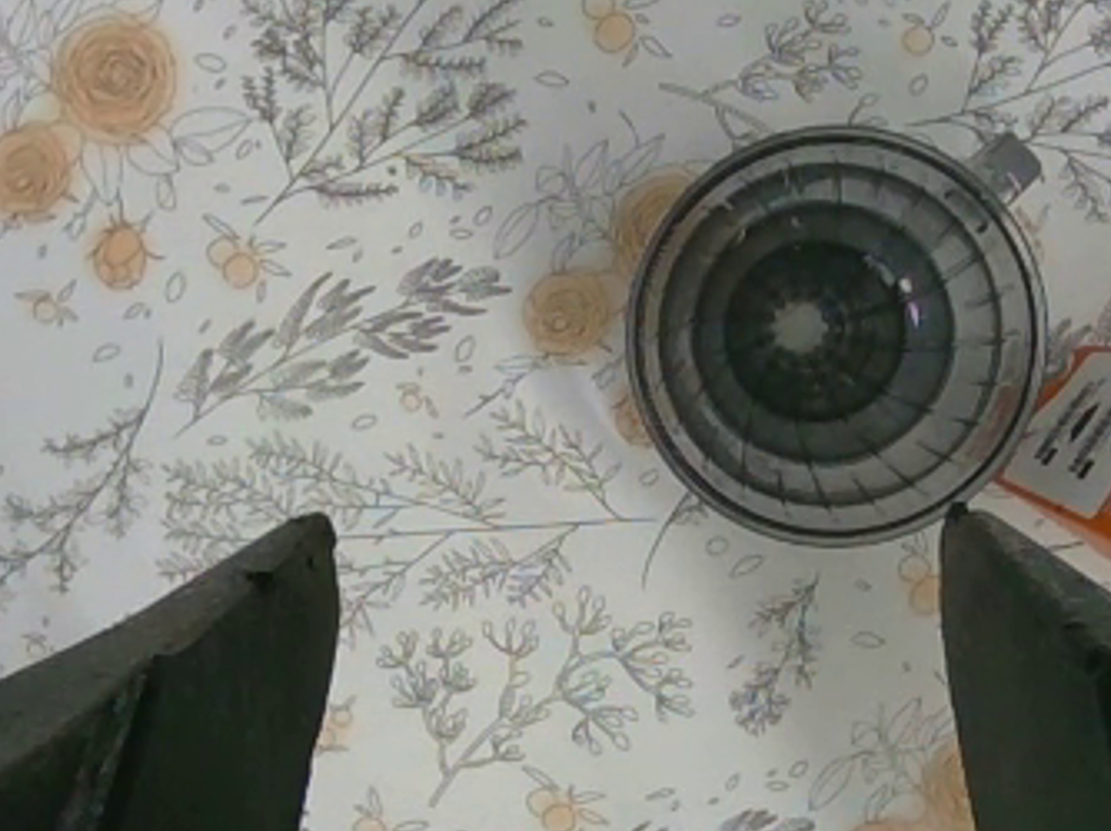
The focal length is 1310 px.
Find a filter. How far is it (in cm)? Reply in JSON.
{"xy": [836, 320], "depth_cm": 40.1}
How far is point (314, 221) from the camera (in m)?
0.408
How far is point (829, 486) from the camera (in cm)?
34.7
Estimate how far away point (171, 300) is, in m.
0.410
